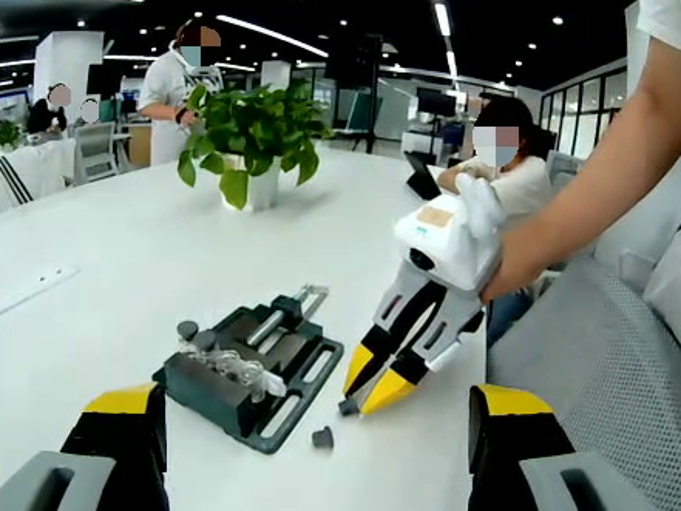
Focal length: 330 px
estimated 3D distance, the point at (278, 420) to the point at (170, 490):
111 mm
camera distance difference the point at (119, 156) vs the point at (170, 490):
2723 mm
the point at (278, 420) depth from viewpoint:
248 mm
